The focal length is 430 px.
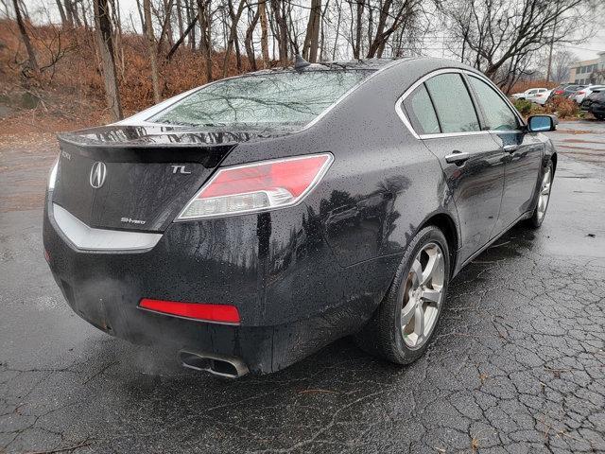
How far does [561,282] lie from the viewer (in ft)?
11.2

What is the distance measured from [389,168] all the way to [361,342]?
891mm

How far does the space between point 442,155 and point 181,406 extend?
1.86m

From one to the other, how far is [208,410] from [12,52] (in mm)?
27485

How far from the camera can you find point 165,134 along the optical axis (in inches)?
75.0

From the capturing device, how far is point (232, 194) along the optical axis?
5.19ft

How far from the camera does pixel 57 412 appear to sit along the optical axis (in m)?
2.01

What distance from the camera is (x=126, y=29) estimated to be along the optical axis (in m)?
26.1

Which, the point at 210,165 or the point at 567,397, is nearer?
the point at 210,165

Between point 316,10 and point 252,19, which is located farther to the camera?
point 252,19

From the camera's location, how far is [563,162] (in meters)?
10.1

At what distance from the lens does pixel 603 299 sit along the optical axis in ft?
10.1

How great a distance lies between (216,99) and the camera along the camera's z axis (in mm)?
2617

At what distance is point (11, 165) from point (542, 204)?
1082 cm

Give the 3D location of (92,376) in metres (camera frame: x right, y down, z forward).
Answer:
(-1.11, 0.79, 2.28)

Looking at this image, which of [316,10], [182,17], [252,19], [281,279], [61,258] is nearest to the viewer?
[281,279]

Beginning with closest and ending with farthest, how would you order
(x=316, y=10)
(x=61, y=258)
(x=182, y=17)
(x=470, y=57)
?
(x=61, y=258) → (x=316, y=10) → (x=182, y=17) → (x=470, y=57)

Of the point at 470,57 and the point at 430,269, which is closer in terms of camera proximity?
the point at 430,269

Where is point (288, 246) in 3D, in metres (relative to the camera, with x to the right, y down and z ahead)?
(-0.05, 0.07, 1.60)

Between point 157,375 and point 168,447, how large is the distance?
21.3 inches

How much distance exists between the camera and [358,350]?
8.14 ft

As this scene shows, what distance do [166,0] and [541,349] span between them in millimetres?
21648

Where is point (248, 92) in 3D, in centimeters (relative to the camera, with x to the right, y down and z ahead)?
(-32, -80, 259)
